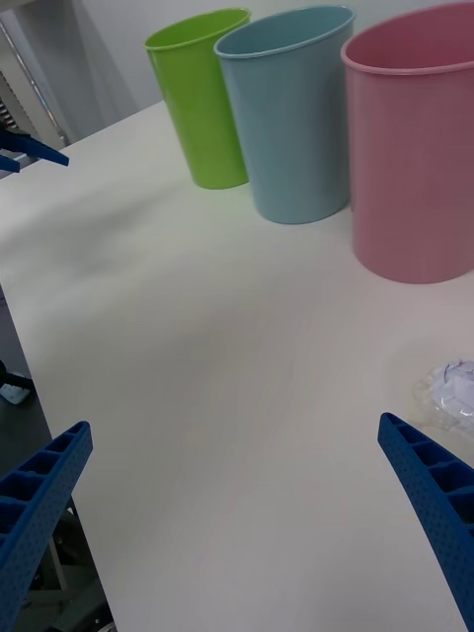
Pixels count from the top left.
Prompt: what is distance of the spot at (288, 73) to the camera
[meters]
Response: I'd estimate 0.406m.

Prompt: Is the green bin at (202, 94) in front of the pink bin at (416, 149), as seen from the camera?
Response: No

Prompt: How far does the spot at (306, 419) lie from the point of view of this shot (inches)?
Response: 14.1in or so.

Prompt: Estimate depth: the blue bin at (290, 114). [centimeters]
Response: It's about 44.0cm away.

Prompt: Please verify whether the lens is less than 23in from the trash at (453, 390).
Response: Yes

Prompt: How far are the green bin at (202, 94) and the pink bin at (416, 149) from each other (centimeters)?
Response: Estimated: 35.2cm.

